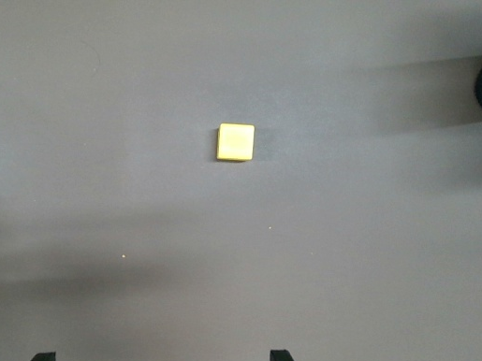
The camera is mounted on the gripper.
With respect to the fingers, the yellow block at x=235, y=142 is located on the right.
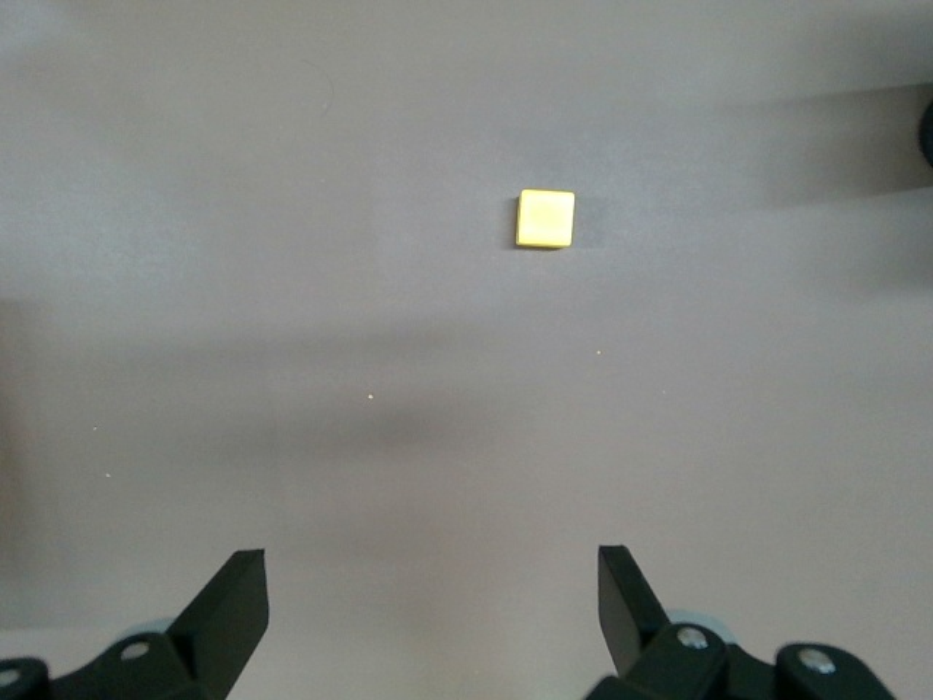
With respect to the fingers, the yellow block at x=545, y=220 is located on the right.
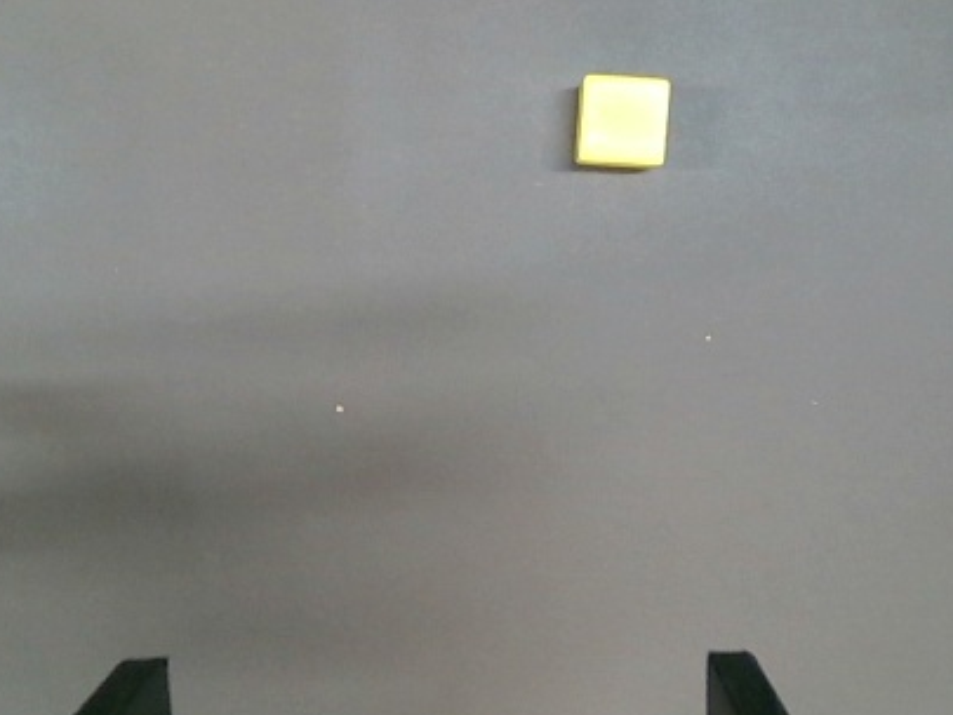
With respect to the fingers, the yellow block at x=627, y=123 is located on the right.
